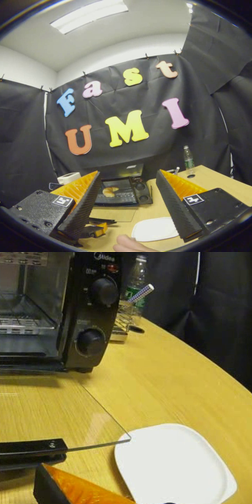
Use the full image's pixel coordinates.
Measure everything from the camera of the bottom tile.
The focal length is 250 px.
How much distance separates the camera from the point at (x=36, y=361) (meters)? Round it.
Looking through the camera, the point at (x=36, y=361) is about 0.28 meters away.
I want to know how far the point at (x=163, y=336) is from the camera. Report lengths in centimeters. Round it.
The point at (x=163, y=336) lies at roughly 63 centimeters from the camera.
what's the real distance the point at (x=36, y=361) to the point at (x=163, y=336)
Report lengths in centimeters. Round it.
Measured point to point, the point at (x=36, y=361) and the point at (x=163, y=336) are 42 centimeters apart.
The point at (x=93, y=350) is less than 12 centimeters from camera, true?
No
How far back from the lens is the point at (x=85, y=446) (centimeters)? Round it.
The camera is separated from the point at (x=85, y=446) by 22 centimeters.
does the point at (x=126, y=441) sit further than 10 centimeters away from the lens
Yes
